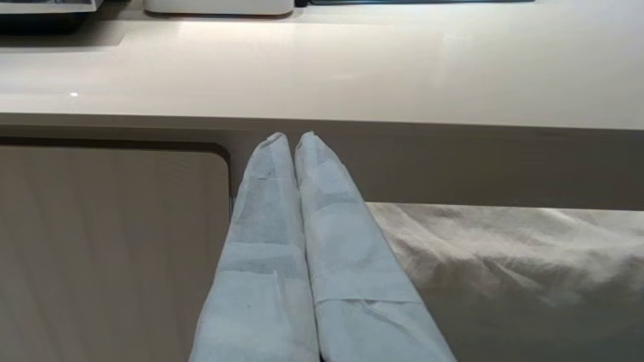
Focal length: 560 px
range to point (32, 187)	20.9 in
depth at point (605, 63)	25.0 in
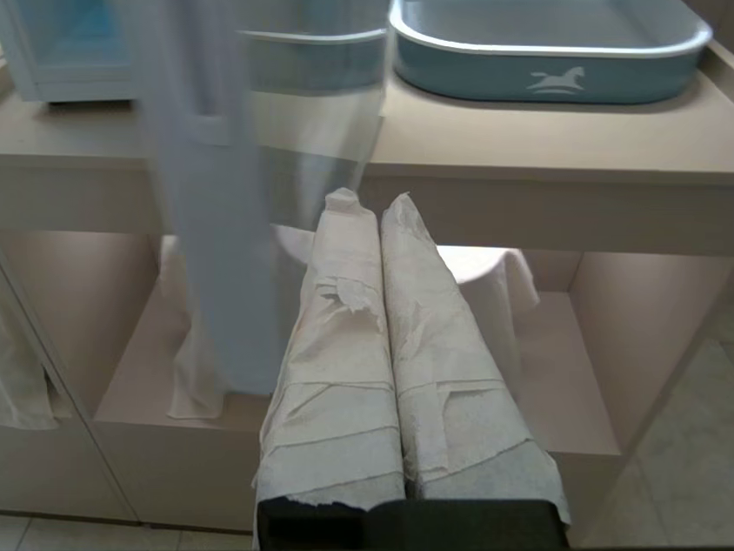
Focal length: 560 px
range to point (692, 490)	50.4 in
depth at point (710, 359)	60.1 in
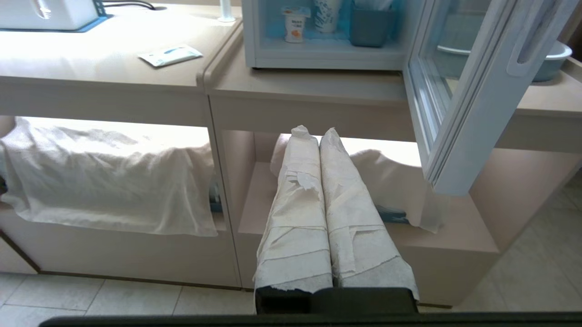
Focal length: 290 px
range to point (230, 292)	46.4 in
depth at point (14, 304)	44.5 in
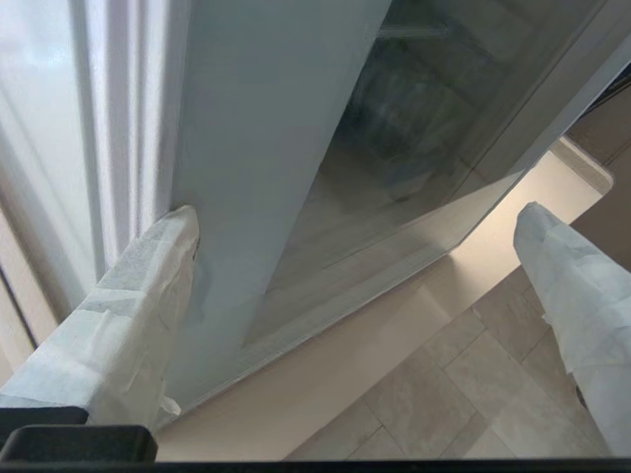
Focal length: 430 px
range to point (29, 227)	13.4 in
depth at point (73, 167)	6.8 in
